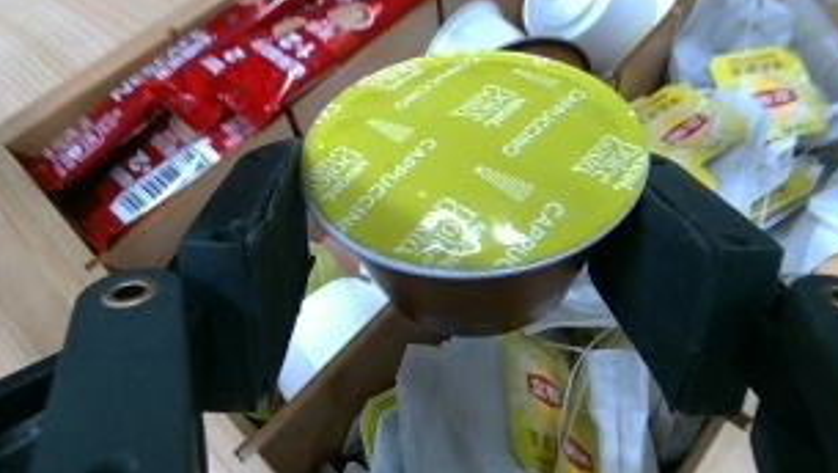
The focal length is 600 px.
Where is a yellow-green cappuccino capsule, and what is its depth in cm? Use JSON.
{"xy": [476, 169], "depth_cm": 7.7}
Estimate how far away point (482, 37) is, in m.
0.213
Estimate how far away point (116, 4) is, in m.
0.363
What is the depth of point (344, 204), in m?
0.076
